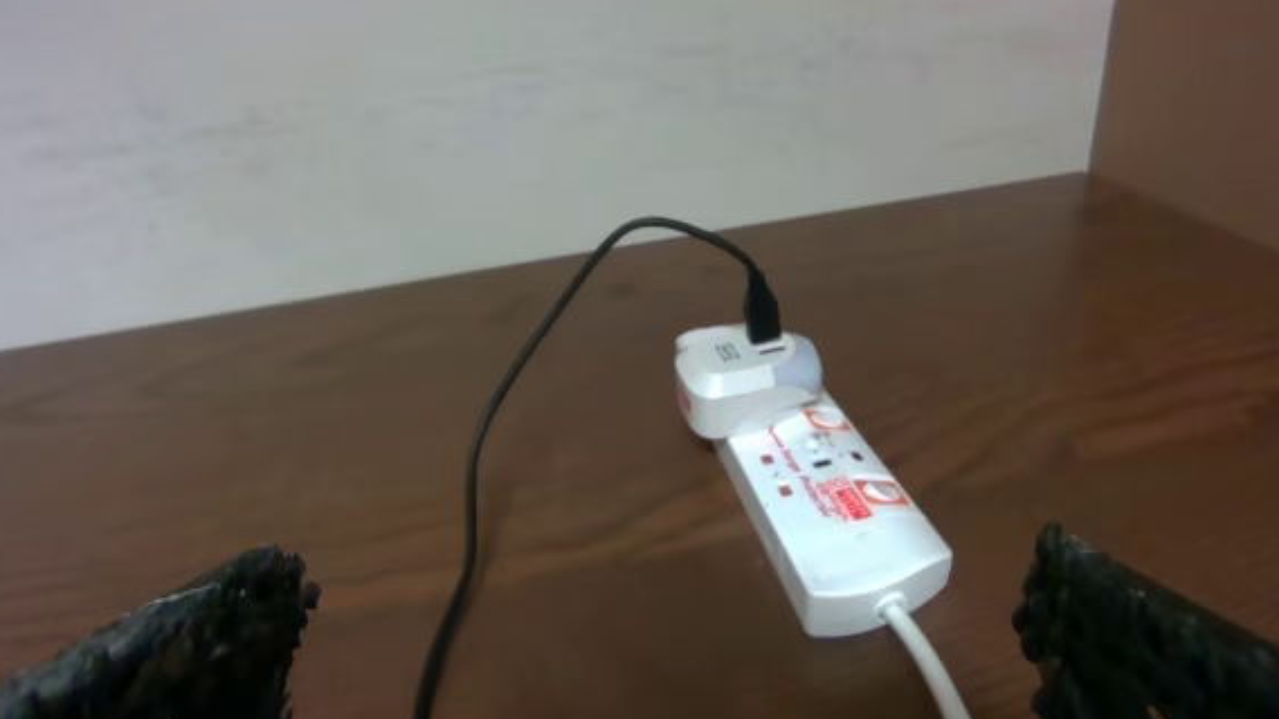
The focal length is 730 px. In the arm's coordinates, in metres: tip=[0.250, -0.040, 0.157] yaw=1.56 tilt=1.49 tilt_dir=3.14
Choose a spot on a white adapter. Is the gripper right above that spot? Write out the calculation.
White adapter: pixel (736, 374)
Where the gripper would land: below the image
Offset right in the image ~ 0.029 m
Offset up in the image ~ 0.229 m
Image right, in the arm's axes = (cos(yaw), sin(yaw)) = (cos(1.56), sin(1.56)) = (0.011, 1.000)
Image up, in the arm's axes = (-sin(yaw), cos(yaw)) = (-1.000, 0.011)
Move = offset right * image right + offset up * image up = 0.029 * (0.011, 1.000) + 0.229 * (-1.000, 0.011) = (-0.229, 0.032) m
Target = tip + move = (0.250, -0.040) + (-0.229, 0.032) = (0.021, -0.008) m
Length of the move = sqrt((-0.229)**2 + 0.032**2) = 0.231 m
Lined up (within 0.02 m)? 0.231 >= 0.02, so no
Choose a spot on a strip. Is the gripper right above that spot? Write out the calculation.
Strip: pixel (835, 513)
Where the gripper would land: below the image
Offset right in the image ~ 0.061 m
Offset up in the image ~ 0.164 m
Image right, in the arm's axes = (cos(yaw), sin(yaw)) = (cos(1.56), sin(1.56)) = (0.011, 1.000)
Image up, in the arm's axes = (-sin(yaw), cos(yaw)) = (-1.000, 0.011)
Move = offset right * image right + offset up * image up = 0.061 * (0.011, 1.000) + 0.164 * (-1.000, 0.011) = (-0.163, 0.063) m
Target = tip + move = (0.250, -0.040) + (-0.163, 0.063) = (0.087, 0.023) m
Length of the move = sqrt((-0.163)**2 + 0.063**2) = 0.175 m
Lined up (within 0.02 m)? 0.175 >= 0.02, so no
